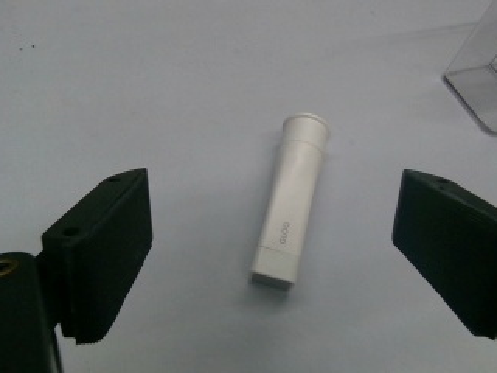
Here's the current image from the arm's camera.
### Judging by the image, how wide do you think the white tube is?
20 millimeters

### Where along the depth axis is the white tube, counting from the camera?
156 millimeters

